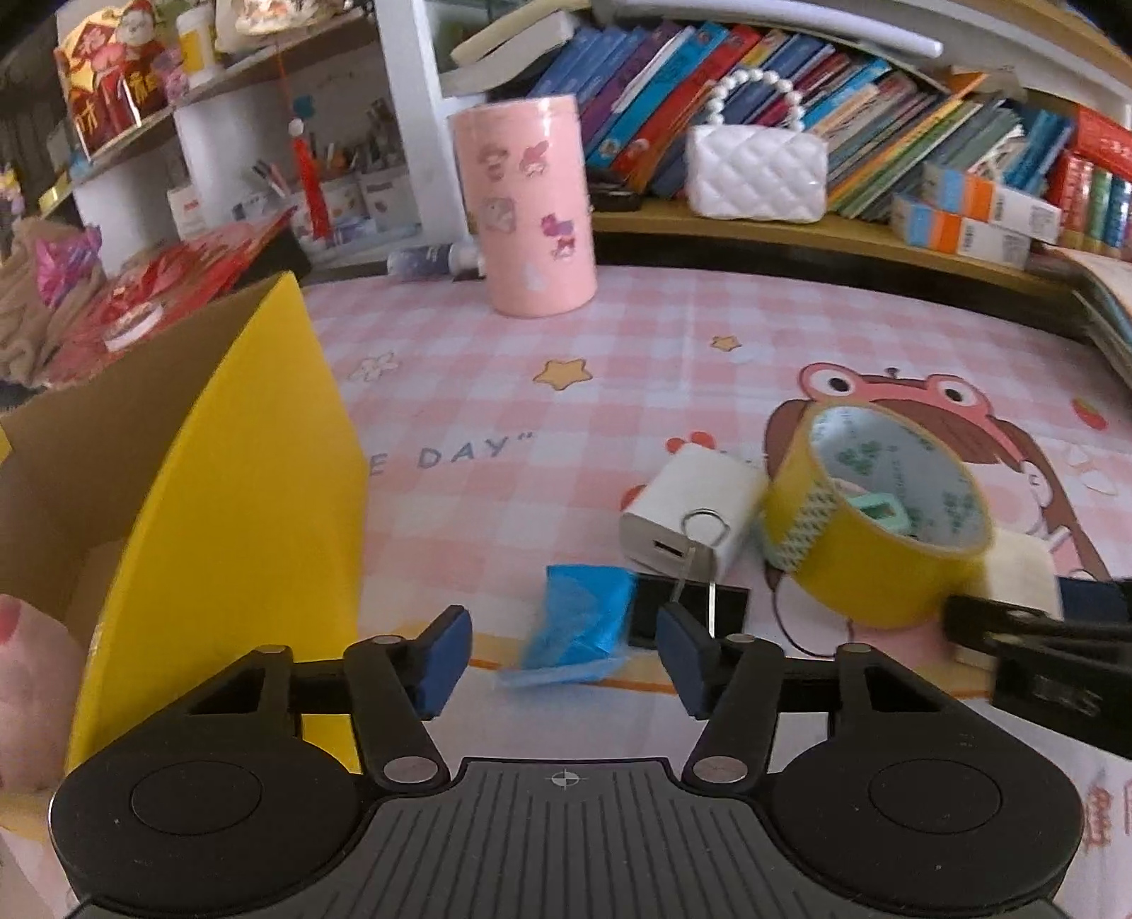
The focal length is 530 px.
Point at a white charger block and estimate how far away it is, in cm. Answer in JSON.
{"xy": [697, 480], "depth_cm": 20.9}
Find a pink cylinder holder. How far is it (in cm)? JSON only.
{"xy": [521, 160], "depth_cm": 29.8}
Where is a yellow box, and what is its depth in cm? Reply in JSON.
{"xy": [182, 499], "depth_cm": 10.3}
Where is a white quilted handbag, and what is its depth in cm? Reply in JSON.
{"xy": [744, 170], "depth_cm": 37.0}
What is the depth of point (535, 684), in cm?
17.7
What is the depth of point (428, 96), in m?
0.363
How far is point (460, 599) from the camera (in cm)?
21.1
